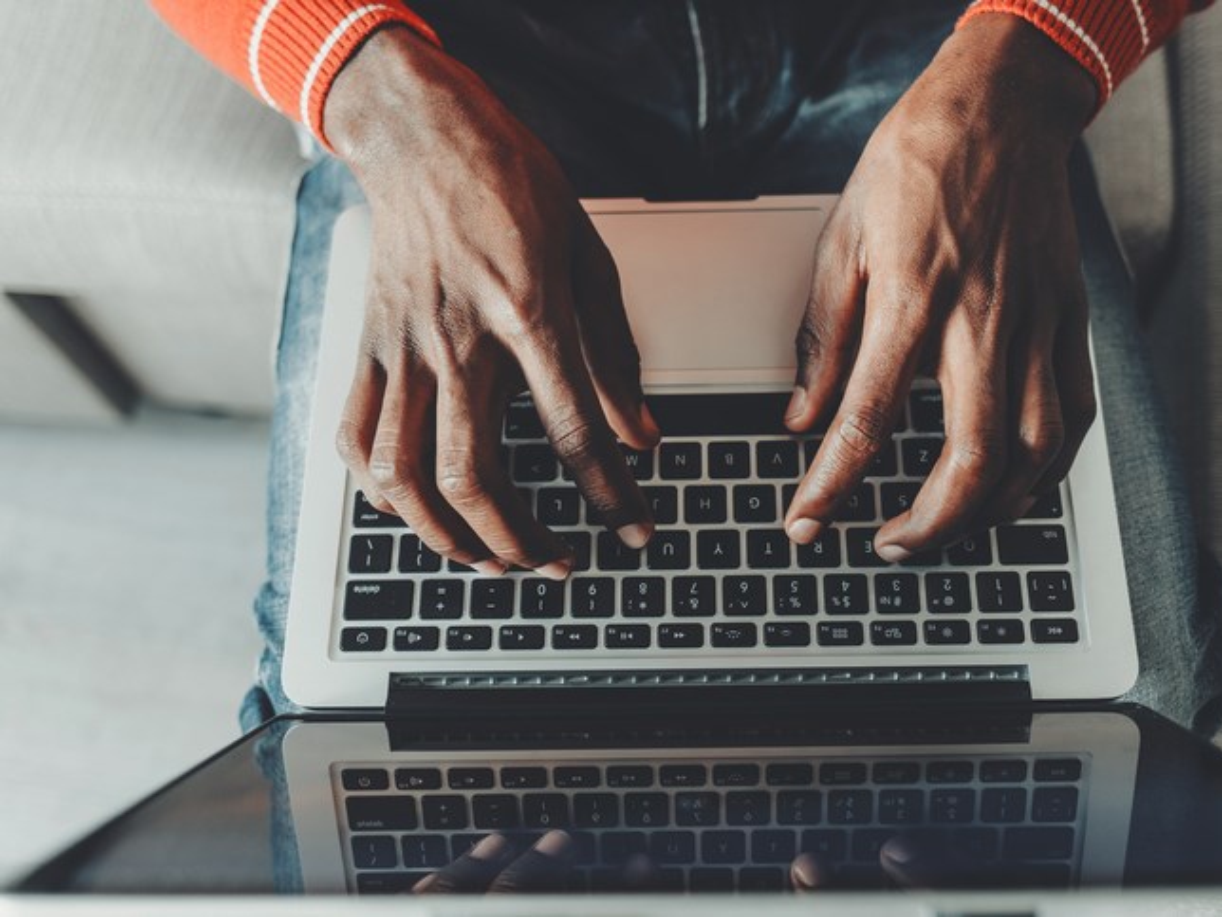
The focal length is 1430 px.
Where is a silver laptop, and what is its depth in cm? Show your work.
Position in the image: (706, 523)
Edge pixels: (308, 500), (1116, 545)
Size in pixels = sqrt((1116 - 308)^2 + (545 - 500)^2) = 809 px
True size: about 32.0 cm
Depth = focal length * true size / size in pixels = 1430 * 32.0 / 809 = 56.6 cm
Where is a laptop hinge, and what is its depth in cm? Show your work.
Position in the image: (704, 688)
Edge pixels: (391, 693), (1029, 682)
Size in pixels = sqrt((1029 - 391)^2 + (693 - 682)^2) = 638 px
True size: about 24.7 cm
Depth = focal length * true size / size in pixels = 1430 * 24.7 / 638 = 55.4 cm
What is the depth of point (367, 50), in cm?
56.1
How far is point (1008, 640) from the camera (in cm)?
55.7
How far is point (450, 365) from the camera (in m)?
0.53
